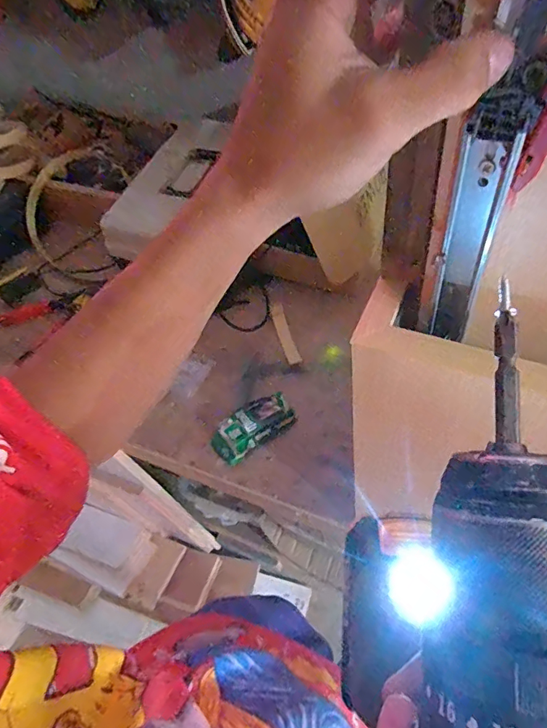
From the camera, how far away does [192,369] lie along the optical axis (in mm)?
752

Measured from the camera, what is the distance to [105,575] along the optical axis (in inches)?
46.35

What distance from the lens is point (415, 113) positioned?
164mm

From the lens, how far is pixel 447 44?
0.151 metres

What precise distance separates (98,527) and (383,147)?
119.7 cm

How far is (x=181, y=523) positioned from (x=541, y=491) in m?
1.233

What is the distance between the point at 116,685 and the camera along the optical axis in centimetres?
37.0

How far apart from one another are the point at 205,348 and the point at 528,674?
69.1 cm

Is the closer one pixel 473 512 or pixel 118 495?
pixel 473 512

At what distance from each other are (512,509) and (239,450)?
556 millimetres

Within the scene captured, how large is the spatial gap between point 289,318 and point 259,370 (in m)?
0.109

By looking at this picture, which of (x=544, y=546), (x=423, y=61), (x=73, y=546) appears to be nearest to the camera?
(x=544, y=546)

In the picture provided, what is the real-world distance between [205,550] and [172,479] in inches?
14.30

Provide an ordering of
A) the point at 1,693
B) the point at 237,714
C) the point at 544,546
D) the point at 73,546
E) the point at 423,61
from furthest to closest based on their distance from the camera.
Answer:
the point at 73,546
the point at 237,714
the point at 1,693
the point at 423,61
the point at 544,546

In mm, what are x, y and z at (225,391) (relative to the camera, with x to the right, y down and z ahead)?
(-78, 46, 758)

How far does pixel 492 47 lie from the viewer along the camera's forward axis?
15.7 centimetres

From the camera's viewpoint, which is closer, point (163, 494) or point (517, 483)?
point (517, 483)

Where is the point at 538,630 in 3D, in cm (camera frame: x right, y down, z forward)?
(6.2, 6.2, 9.9)

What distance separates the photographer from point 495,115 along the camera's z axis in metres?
0.184

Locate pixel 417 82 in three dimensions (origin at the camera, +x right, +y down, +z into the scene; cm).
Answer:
(5.2, -10.0, 15.9)

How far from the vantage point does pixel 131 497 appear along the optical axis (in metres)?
1.184

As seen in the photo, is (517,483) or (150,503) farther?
(150,503)

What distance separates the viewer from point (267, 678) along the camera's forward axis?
0.445 meters
